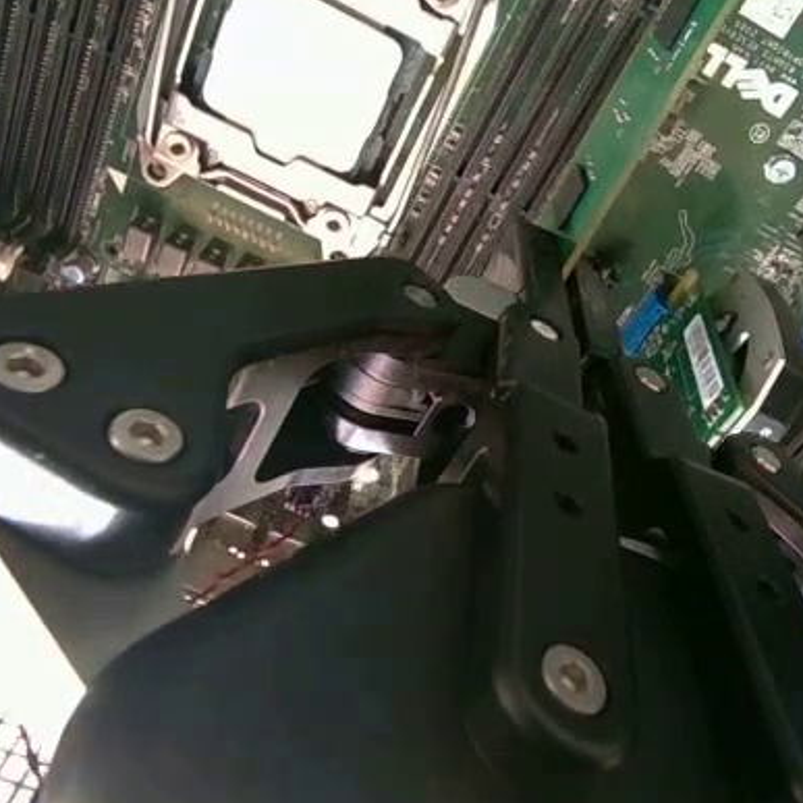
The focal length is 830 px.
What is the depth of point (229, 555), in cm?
27.9
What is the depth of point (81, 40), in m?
0.209
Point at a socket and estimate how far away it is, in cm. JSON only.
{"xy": [322, 46], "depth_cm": 20.3}
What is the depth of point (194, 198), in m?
0.234
